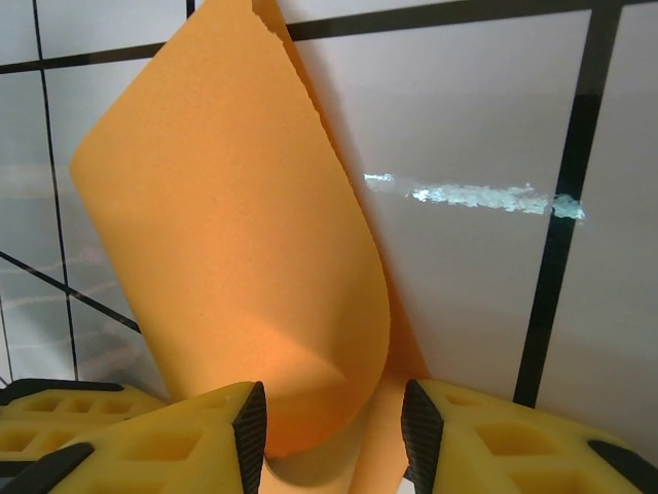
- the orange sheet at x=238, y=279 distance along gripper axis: 3.4 cm
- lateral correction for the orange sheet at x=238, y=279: left
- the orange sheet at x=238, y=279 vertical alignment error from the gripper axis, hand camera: up 1.2 cm
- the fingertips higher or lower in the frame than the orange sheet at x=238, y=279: lower
